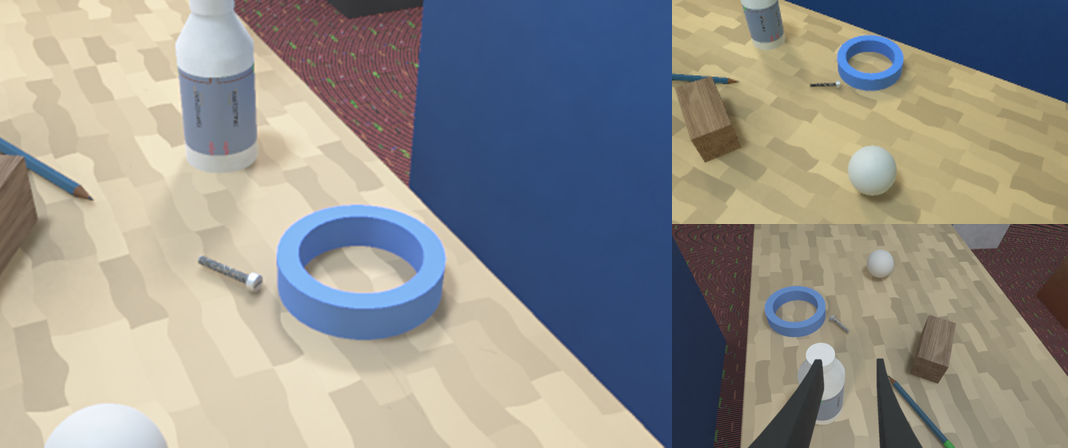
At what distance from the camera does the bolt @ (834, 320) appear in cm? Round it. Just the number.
47

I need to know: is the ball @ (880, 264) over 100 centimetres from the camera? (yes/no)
no

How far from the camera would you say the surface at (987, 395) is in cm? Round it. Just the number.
42

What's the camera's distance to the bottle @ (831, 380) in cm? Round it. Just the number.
29

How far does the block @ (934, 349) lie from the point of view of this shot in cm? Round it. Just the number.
40

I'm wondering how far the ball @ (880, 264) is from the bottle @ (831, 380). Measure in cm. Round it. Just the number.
31

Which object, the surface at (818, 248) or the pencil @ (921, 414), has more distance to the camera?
surface at (818, 248)

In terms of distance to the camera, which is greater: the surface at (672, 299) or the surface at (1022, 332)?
surface at (672, 299)

